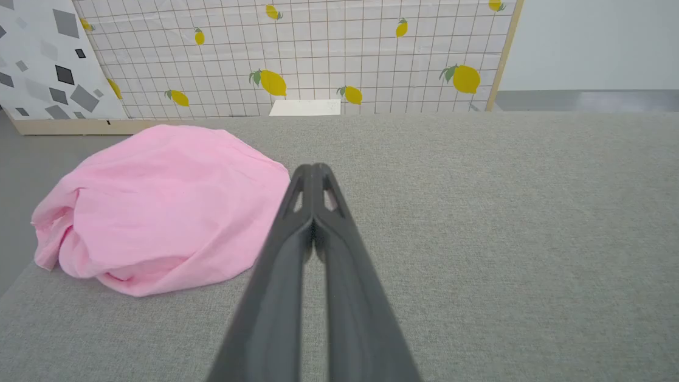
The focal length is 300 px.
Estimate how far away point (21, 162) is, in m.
1.13
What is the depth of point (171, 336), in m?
0.22
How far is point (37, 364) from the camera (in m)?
0.21
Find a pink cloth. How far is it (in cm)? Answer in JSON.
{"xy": [152, 221], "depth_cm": 25.1}
